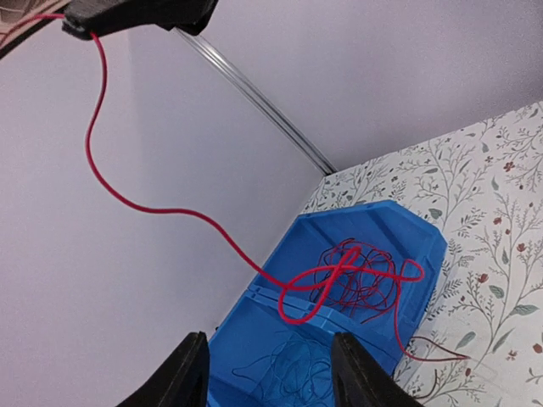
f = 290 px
What translation, sideways and vertical only, points the jaws at the blue three-part bin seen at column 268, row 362?
=> Depth aside, aligning with the blue three-part bin needs a move of 0.2 centimetres to the left and 32.6 centimetres down.
Distance the end effector must still advance to come level with the blue three-part bin?
=> The approach depth from the fingertips to the blue three-part bin is about 19.9 centimetres.
